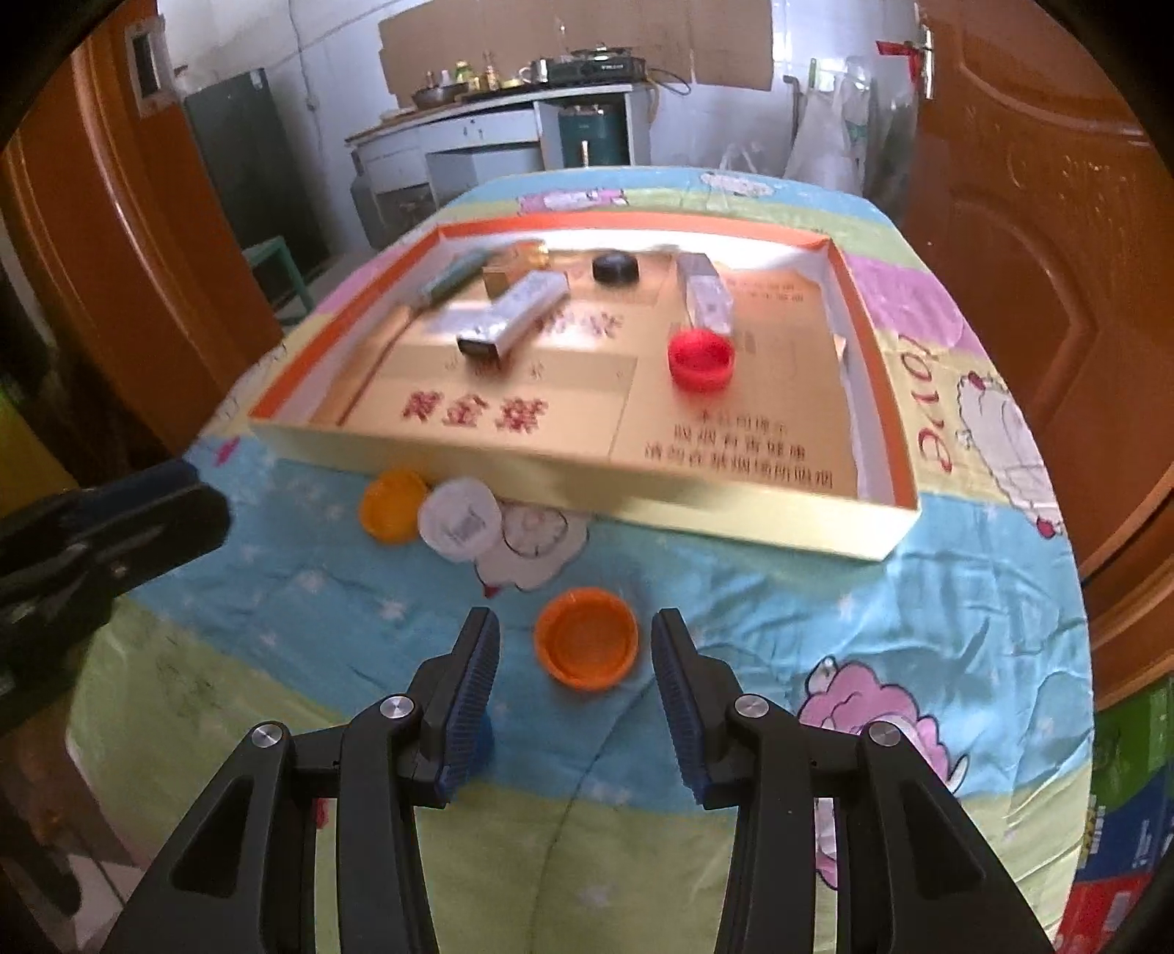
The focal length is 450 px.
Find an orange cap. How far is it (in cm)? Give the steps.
Position in the image: (585, 634)
Opposite edges: (534, 639), (638, 639)
Size in the image = 638 − 534 = 104 px
Physical size ≈ 3.1 cm
Depth = focal length × physical size ÷ size in the image = 450 × 3.1 ÷ 104 = 13.4 cm
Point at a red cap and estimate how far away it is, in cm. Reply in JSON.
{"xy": [698, 352], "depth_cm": 19.7}
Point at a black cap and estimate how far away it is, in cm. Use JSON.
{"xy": [613, 266], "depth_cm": 25.7}
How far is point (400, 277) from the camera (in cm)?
28.3
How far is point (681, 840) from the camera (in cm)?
9.9
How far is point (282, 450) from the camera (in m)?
0.202
